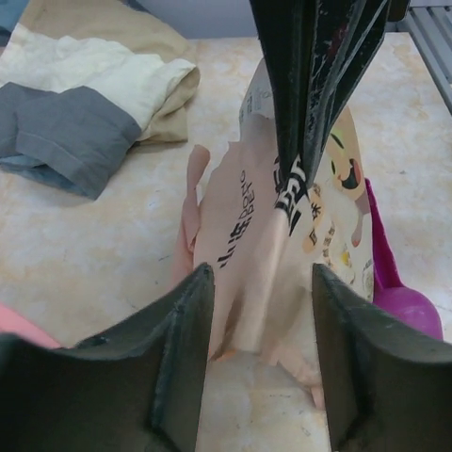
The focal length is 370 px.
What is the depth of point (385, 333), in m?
0.080
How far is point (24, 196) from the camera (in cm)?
38.4
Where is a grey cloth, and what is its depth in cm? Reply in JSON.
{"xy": [66, 140], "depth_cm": 35.3}
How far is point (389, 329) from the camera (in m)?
0.083
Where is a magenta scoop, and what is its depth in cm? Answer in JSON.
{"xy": [399, 300], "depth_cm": 27.7}
